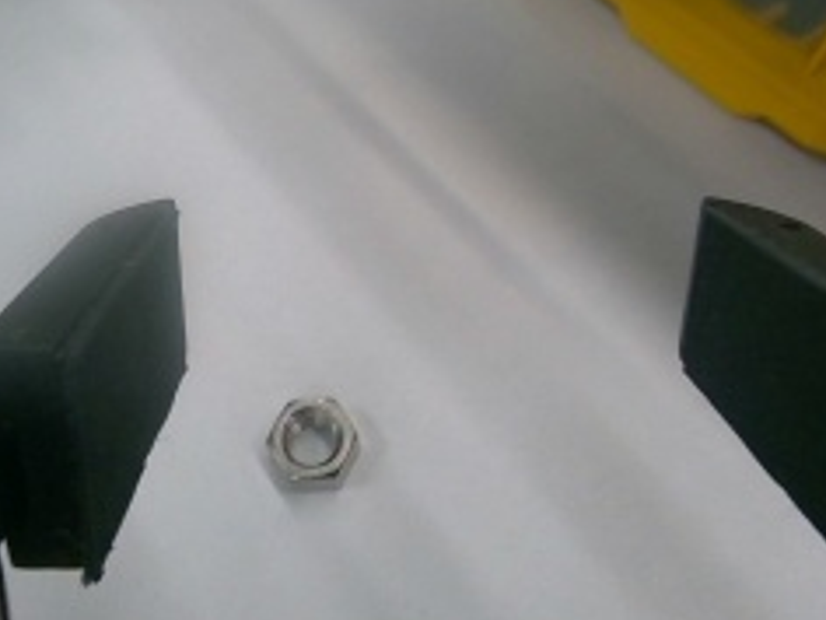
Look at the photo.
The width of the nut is 2 cm.
